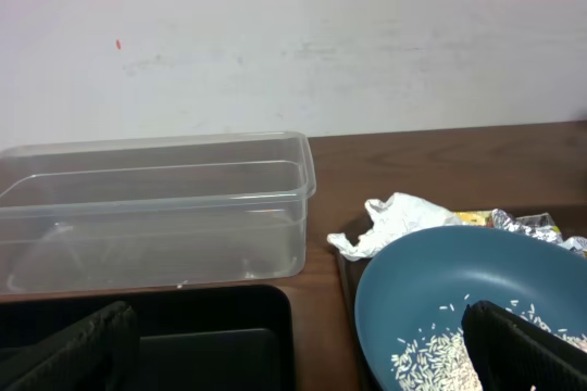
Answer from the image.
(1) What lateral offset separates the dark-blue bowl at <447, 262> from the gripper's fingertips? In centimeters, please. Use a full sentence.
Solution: Lining my fingers up with the dark-blue bowl at <447, 262> takes a sideways move of 13.0 centimeters right.
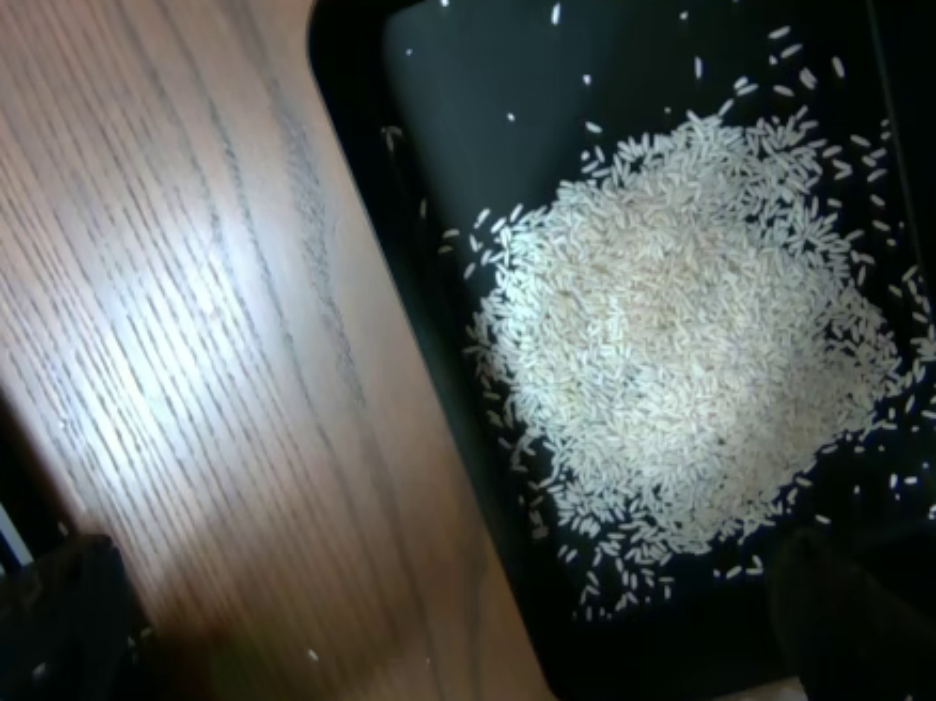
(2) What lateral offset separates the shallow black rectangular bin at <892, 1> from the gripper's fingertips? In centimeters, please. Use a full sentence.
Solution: Lining my fingers up with the shallow black rectangular bin at <892, 1> takes a sideways move of 14.5 centimeters right.
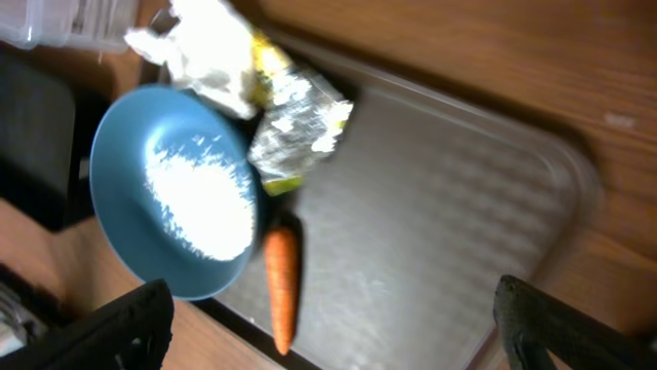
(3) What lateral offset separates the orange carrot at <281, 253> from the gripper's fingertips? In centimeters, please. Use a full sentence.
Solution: Lining my fingers up with the orange carrot at <281, 253> takes a sideways move of 4.1 centimeters left.
